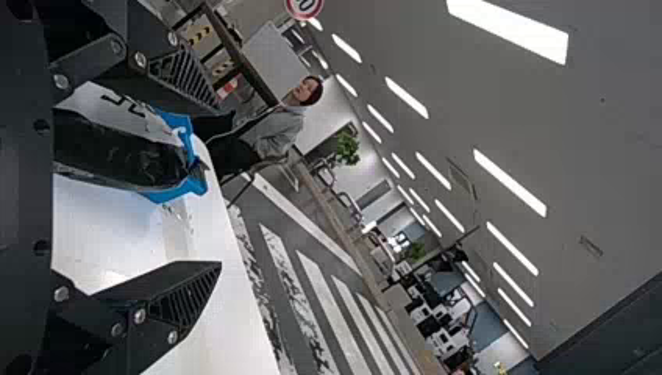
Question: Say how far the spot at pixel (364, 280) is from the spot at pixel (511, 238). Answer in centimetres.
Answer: 280.9 centimetres.

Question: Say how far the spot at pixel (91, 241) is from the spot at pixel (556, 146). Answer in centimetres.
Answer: 357.7 centimetres.

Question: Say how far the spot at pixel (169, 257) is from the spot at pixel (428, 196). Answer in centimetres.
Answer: 745.6 centimetres.

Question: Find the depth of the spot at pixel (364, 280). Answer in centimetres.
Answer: 676.4 centimetres.

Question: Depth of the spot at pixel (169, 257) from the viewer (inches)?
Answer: 19.1 inches.

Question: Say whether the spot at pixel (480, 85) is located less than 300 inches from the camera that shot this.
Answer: Yep.

